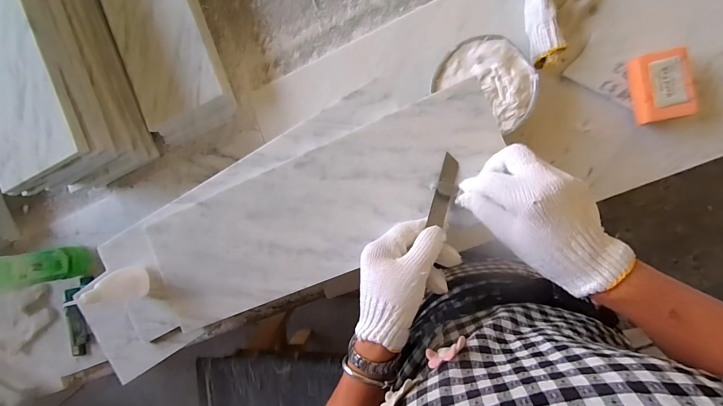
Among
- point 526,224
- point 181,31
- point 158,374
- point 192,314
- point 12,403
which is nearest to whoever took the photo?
point 526,224

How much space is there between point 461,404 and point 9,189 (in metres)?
0.671

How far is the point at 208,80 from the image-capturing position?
53.0 cm

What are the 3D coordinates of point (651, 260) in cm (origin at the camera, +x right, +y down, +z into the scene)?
(106.7, 21.3, 118.2)

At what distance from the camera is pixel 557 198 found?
26.2cm

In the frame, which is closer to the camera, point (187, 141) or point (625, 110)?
point (625, 110)

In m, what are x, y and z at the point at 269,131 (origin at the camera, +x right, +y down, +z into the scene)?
(-0.168, -0.130, 0.582)

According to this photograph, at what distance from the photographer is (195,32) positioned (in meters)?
0.535

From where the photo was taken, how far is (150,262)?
0.432m

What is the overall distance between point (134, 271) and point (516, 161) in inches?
19.34

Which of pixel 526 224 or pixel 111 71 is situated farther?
pixel 111 71

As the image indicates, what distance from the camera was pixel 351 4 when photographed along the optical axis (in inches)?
21.77

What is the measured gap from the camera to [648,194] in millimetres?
1180

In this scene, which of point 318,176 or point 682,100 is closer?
point 318,176

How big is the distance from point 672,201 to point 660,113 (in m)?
1.043

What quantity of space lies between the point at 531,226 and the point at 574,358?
10.0cm

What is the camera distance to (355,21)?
21.70 inches

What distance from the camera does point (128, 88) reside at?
0.591 m

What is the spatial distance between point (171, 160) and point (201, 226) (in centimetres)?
27.7

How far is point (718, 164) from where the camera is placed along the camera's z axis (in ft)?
3.718

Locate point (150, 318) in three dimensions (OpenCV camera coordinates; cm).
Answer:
(-28.9, 15.8, 43.9)

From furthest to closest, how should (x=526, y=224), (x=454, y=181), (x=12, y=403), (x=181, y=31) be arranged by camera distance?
(x=12, y=403) → (x=181, y=31) → (x=454, y=181) → (x=526, y=224)

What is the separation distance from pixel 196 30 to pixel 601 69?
2.100 feet
